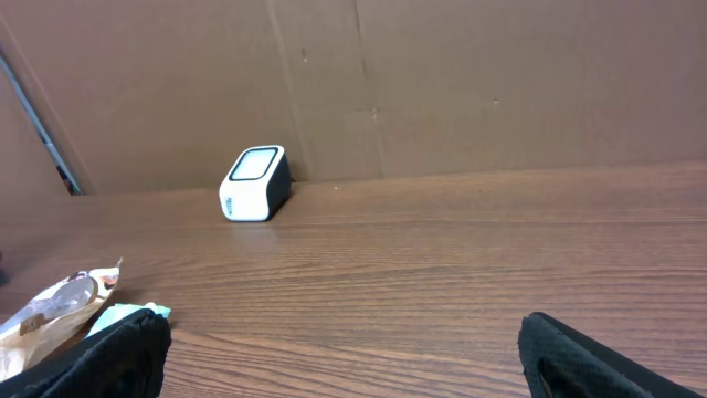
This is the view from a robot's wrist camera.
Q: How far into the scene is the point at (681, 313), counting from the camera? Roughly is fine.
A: ~29 cm
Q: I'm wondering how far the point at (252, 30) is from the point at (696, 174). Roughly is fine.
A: ~69 cm
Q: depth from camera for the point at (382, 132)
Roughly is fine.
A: ~62 cm
